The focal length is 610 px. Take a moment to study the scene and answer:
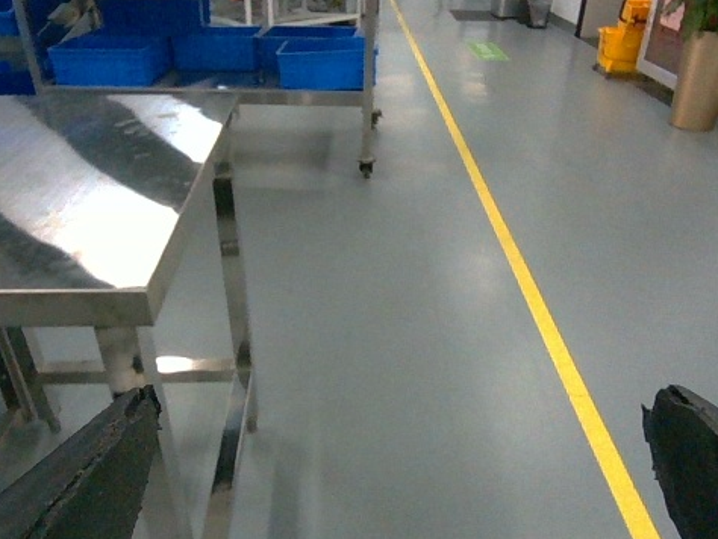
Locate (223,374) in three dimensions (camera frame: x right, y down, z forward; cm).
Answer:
(-30.2, 23.5, 135.0)

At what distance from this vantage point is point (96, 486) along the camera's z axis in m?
0.076

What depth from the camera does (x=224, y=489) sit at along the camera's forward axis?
106.9 cm

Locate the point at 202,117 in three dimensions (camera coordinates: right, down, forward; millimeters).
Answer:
(-246, -239, 948)

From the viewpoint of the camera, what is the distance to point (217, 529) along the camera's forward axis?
1004 mm

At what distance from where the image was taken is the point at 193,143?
2.780 ft

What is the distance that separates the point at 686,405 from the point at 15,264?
591 millimetres

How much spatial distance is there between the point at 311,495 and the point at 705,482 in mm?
1293

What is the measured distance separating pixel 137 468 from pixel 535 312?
1903mm

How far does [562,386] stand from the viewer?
63.36 inches

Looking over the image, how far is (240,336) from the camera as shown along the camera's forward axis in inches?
51.29

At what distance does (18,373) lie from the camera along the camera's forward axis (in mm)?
1322

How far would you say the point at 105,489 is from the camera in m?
0.080

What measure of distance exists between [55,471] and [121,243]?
1.822ft

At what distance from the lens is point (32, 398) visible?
134.8cm

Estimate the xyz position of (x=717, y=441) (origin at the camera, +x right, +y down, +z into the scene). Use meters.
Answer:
(0.051, 0.024, 0.087)
